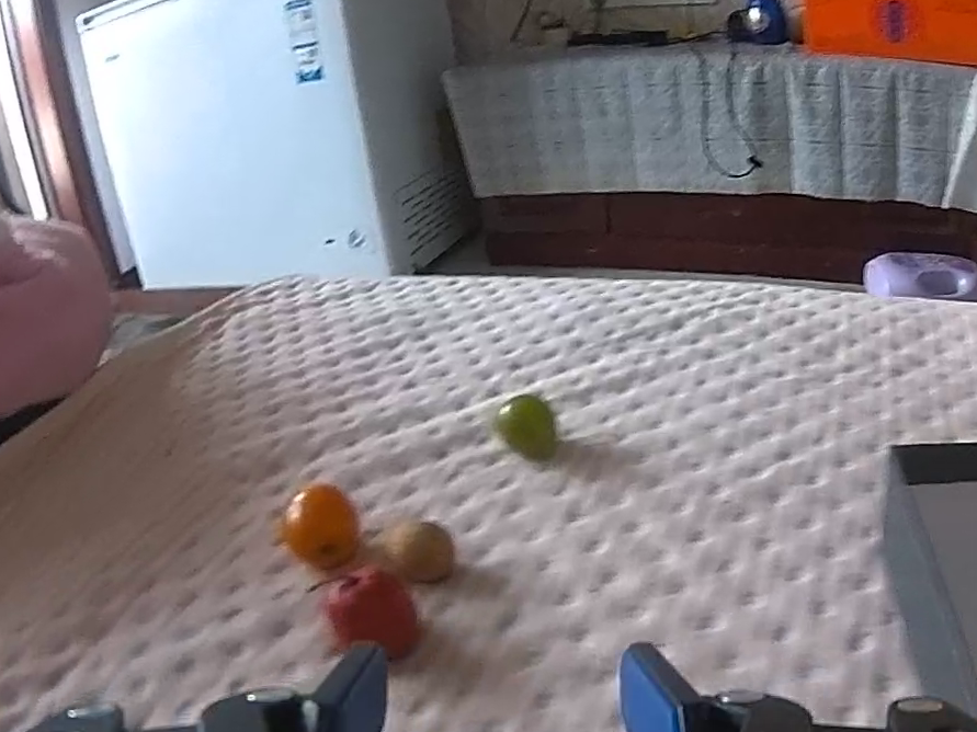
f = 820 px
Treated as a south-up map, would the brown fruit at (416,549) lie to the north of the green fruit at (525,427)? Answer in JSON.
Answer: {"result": "yes"}
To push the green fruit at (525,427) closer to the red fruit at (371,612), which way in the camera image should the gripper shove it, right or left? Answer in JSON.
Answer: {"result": "left"}
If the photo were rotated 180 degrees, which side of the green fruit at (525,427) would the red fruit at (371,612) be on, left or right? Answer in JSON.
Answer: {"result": "right"}
